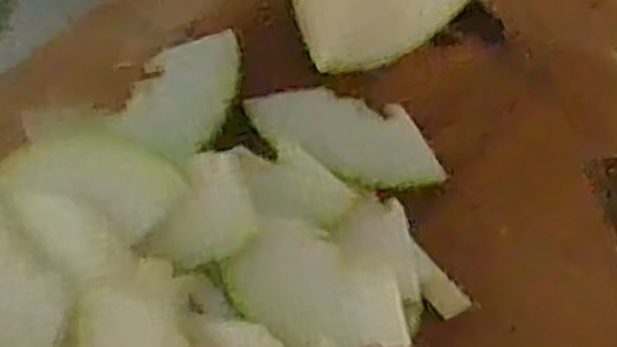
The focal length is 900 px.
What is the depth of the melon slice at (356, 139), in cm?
57.6
